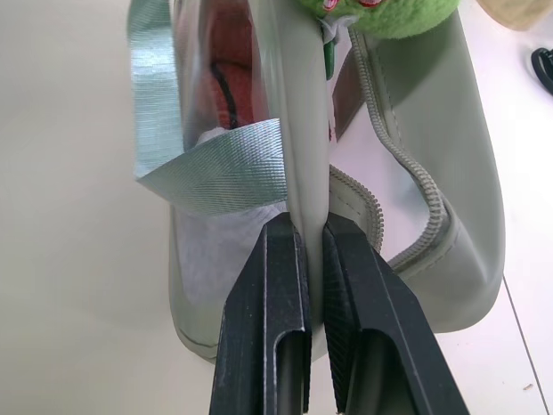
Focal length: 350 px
> what depth is point (286, 284) at
1) 6.6 centimetres
2) 14.0 centimetres
1) 6.6 centimetres
> Along the viewing direction, how far away is point (354, 242)?
1) 5.1 centimetres
2) 7.4 centimetres
3) 3.5 centimetres
2) 7.4 centimetres
> Depth of point (315, 325) from the viewer?
1) 4.0 centimetres
2) 2.0 centimetres
3) 1.0 centimetres
4) 8.0 centimetres
4) 8.0 centimetres
> Please tell me the depth of point (433, 162) as seen from the camera.
1) 11.3 centimetres
2) 18.9 centimetres
1) 11.3 centimetres
